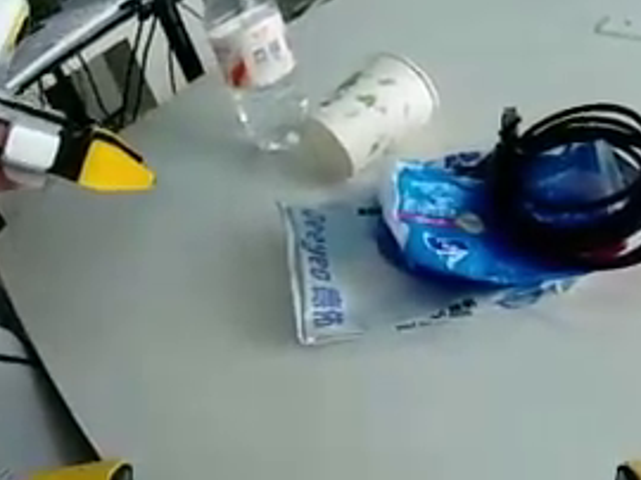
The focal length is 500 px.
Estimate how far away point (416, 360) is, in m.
0.233
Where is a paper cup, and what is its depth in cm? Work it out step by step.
Position in the image: (388, 100)
Edge pixels: (316, 157), (424, 71)
Apparent size = sqrt((424 - 316)^2 + (157 - 71)^2) = 138 px
Actual size ≈ 9.7 cm
Distance from the camera = focal length * actual size / apparent size = 500 * 9.7 / 138 = 35.1 cm
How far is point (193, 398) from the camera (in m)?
0.246
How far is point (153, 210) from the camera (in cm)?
39.6
